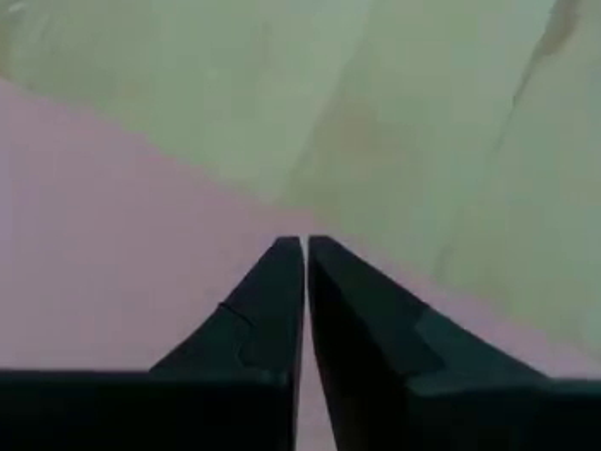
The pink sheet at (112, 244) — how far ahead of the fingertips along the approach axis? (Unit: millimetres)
44 mm
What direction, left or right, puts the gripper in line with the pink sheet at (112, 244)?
left
